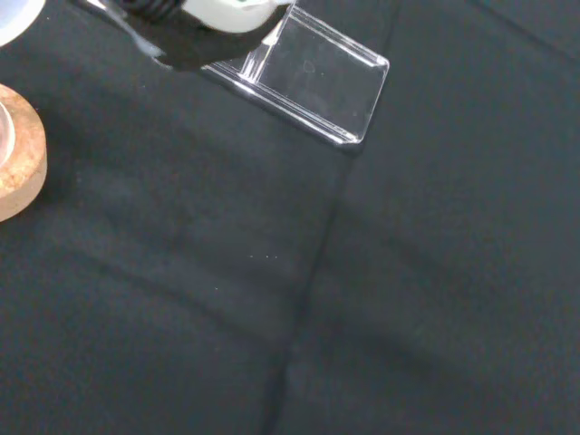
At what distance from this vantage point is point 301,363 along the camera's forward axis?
0.335 metres

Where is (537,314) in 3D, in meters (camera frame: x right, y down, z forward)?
(0.184, 0.073, 0.420)

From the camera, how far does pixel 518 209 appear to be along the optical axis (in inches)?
18.14

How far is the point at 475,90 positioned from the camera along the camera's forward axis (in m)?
0.504

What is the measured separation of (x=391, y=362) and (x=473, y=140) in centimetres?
21.9

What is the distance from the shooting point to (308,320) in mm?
349

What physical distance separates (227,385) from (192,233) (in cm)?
9.4

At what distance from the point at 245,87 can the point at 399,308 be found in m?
0.193

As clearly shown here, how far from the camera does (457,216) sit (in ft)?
1.419

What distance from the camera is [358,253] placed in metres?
0.384

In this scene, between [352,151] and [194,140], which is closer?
[194,140]

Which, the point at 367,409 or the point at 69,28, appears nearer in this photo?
the point at 367,409

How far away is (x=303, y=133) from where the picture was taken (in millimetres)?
410

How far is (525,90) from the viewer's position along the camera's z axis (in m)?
0.532

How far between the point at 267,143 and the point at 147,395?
187 millimetres

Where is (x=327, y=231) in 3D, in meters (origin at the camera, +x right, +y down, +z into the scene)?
(0.024, 0.009, 0.382)

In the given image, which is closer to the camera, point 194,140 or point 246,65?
point 194,140

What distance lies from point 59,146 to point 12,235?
0.204ft

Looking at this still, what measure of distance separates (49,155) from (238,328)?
153 mm

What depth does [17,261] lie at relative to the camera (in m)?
0.301

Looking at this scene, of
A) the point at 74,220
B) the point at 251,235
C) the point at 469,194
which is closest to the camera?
the point at 74,220

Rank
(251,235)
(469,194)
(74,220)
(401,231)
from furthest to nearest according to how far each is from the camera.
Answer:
(469,194), (401,231), (251,235), (74,220)

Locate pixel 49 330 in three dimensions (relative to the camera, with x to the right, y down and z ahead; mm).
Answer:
(-127, 59, 293)
